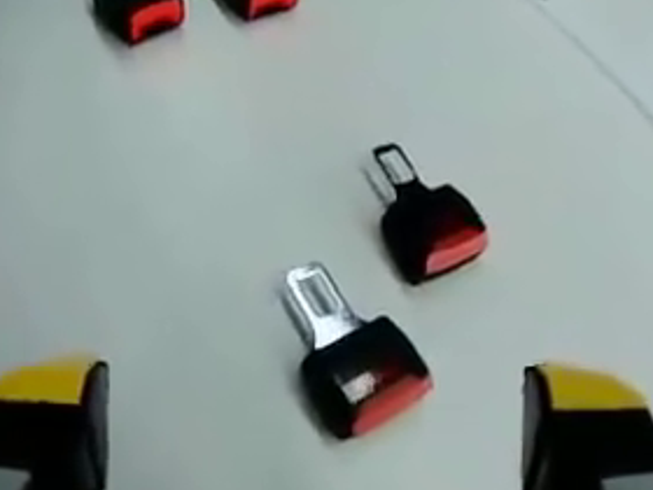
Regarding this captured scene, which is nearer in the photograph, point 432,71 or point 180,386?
point 180,386

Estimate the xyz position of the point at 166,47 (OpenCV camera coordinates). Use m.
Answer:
(-0.112, -0.136, 0.312)

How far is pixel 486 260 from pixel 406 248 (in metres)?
0.060

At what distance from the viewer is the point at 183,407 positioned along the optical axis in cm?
21.3

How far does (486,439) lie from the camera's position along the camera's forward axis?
0.236 metres

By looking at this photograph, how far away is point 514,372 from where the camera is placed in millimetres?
257

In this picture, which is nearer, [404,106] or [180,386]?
[180,386]

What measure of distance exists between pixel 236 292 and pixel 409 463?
0.121 m

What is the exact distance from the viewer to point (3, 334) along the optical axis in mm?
204

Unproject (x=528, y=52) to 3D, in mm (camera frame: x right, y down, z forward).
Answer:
(191, -170, 407)

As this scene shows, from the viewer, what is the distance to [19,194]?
0.238 m

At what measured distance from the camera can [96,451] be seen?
0.086 meters

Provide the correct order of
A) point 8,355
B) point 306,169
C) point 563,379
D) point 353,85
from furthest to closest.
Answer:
point 353,85, point 306,169, point 8,355, point 563,379

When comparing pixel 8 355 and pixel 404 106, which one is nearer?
pixel 8 355

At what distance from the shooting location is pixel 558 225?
1.027 feet

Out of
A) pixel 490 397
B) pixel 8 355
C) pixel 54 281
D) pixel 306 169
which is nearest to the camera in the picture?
pixel 8 355

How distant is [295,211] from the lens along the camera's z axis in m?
0.275

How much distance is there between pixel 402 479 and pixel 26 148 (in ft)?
0.899

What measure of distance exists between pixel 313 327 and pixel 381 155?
0.370 feet

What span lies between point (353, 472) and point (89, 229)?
0.180 metres

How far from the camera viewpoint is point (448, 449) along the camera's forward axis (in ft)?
0.754

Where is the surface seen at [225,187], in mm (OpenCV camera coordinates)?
(-57, -31, 272)

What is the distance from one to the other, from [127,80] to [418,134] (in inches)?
7.84
